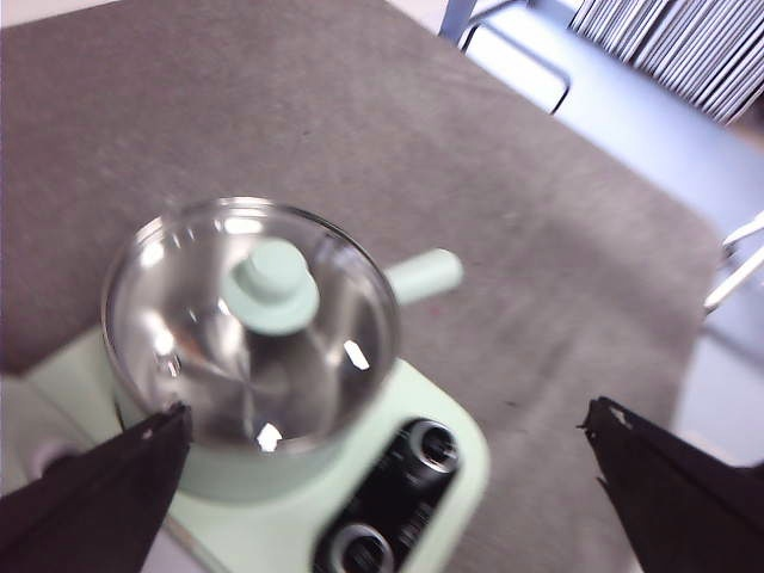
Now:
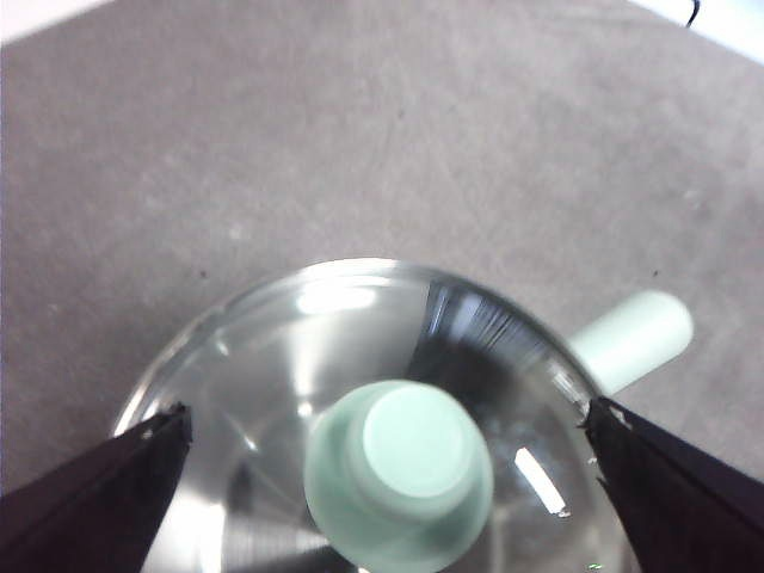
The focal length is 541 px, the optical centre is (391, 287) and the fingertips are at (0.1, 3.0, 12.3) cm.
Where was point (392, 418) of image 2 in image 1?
[268, 252]
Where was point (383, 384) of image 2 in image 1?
[265, 243]
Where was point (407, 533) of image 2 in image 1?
[271, 303]
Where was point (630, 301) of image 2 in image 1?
[428, 254]
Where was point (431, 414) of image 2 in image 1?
[287, 252]
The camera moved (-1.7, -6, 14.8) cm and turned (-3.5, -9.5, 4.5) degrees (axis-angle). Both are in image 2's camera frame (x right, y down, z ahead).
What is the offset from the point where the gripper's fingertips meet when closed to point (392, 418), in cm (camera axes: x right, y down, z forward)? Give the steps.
Same point in image 1: (268, 252)
Lens distortion: small
Corrected for the turn = (268, 252) rotated by (3.5, 9.5, -4.5) degrees = (356, 226)
Parallax in y = 226 - 418 = -192 px
Pixels from centre = 226 - 287 = -61 px
Depth = (focal length · move down - pixels from centre · move ahead) / parallax = (541 · (-6) - (-61) · 14.8) / (-192) = (-3246 - (-902.8)) / (-192) = -2343.2 / (-192) = 12.2 cm
Right of the camera = (x - centre x) · depth / focal length = (392 - 391) · 12.2 / 541 = 0.0 cm
Down from the camera = (y - centre y) · depth / focal length = (418 - 287) · 12.2 / 541 = 3.0 cm
Offset = (right, down, depth) - fingertips = (0.0, 3.0, 12.2) - (0.1, 3.0, 12.3) = (-0.1, 0.0, -0.1) cm
Would the fingertips close on that exact spot? yes
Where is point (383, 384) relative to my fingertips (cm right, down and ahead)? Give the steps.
Same point in image 1: (265, 243)
Lens distortion: small
Corrected for the turn = (265, 243) rotated by (3.5, 9.5, -4.5) degrees = (352, 217)
Parallax in y = 217 - 384 = -167 px
Pixels from centre = 217 - 287 = -70 px
Depth = (focal length · move down - pixels from centre · move ahead) / parallax = (541 · (-6) - (-70) · 14.8) / (-167) = (-3246 - (-1036)) / (-167) = -2210 / (-167) = 13.2 cm
Right of the camera = (x - centre x) · depth / focal length = (383 - 391) · 13.2 / 541 = -0.2 cm
Down from the camera = (y - centre y) · depth / focal length = (384 - 287) · 13.2 / 541 = 2.4 cm
Offset = (right, down, depth) - fingertips = (-0.2, 2.4, 13.2) - (0.1, 3.0, 12.3) = (-0.3, -0.6, 0.9) cm
Would the fingertips close on that exact spot? maybe
